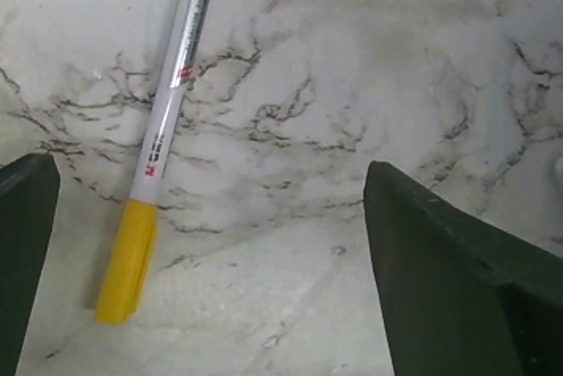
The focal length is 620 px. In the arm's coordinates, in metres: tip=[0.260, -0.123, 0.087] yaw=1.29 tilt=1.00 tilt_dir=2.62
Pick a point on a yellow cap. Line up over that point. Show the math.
Yellow cap: at (135, 235)
Where the gripper would land: (140, 169)
Error right in the image ≈ -0.002 m
Error up in the image ≈ -0.022 m
Image right, in the arm's axes = (cos(yaw), sin(yaw)) = (cos(1.29), sin(1.29)) = (0.277, 0.961)
Image up, in the arm's axes = (-sin(yaw), cos(yaw)) = (-0.961, 0.277)
Move = error right * image right + error up * image up = -0.002 * (0.277, 0.961) + (-0.022) * (-0.961, 0.277) = (0.021, -0.008) m
Goal = tip + move = (0.260, -0.123) + (0.021, -0.008) = (0.281, -0.131) m
Distance to move = sqrt(0.021^2 + (-0.008)^2) = 0.022 m
Lined up to begin with (within 0.02 m)? 0.022 >= 0.02, so no
